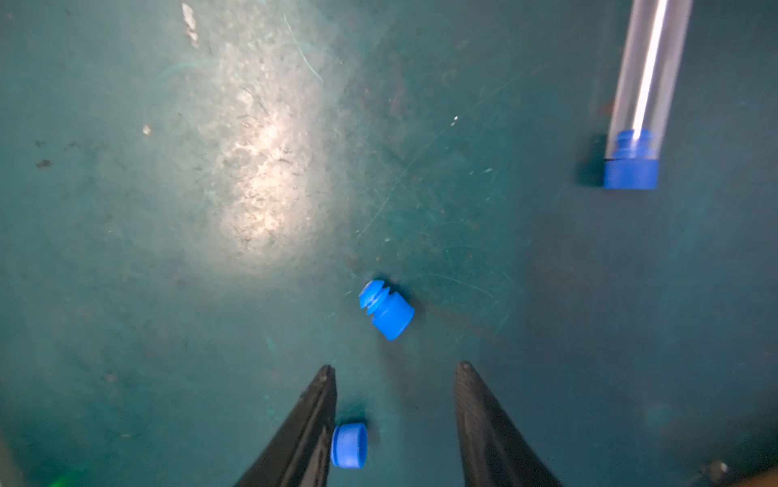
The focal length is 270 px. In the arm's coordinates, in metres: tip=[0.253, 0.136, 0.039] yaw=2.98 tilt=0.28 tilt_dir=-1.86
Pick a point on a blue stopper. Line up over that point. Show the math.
Blue stopper: at (390, 310)
Going straight down, the gripper lands at: (388, 342)
Offset right in the image ≈ 0.001 m
Offset up in the image ≈ 0.013 m
Image right, in the arm's axes = (cos(yaw), sin(yaw)) = (cos(2.98), sin(2.98)) = (-0.987, 0.161)
Image up, in the arm's axes = (-sin(yaw), cos(yaw)) = (-0.161, -0.987)
Move = offset right × image right + offset up × image up = 0.001 × (-0.987, 0.161) + 0.013 × (-0.161, -0.987) = (-0.003, -0.013) m
New position = tip + move = (0.253, 0.136) + (-0.003, -0.013) = (0.250, 0.123) m
Length of the move = √((-0.003)² + (-0.013)²) = 0.013 m
Lined up before the move (within 0.02 m)? 0.013 < 0.02, so yes
